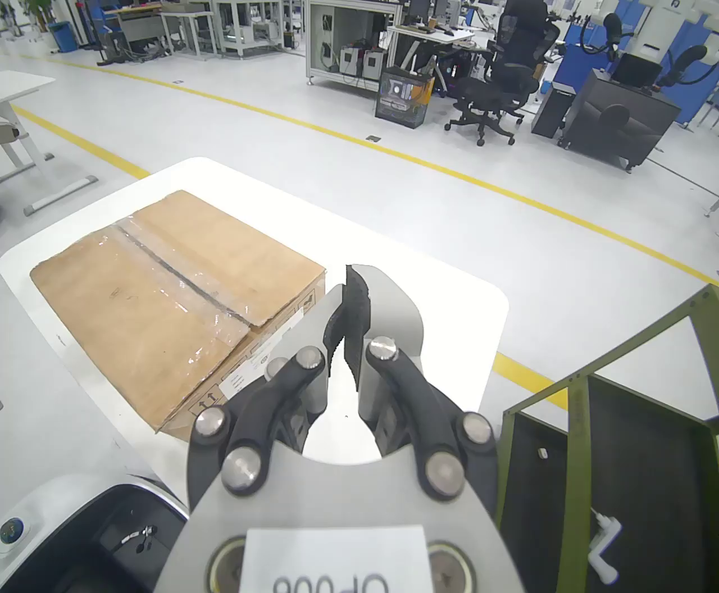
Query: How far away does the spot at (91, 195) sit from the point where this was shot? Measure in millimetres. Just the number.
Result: 1681
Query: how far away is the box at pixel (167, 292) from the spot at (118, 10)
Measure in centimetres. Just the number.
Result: 601.7
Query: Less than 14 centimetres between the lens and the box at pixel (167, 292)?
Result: No.
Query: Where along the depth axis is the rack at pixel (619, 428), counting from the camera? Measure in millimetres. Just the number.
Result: 560
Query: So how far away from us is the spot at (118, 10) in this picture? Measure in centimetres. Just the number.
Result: 346.1
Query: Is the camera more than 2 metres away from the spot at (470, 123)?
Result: Yes.
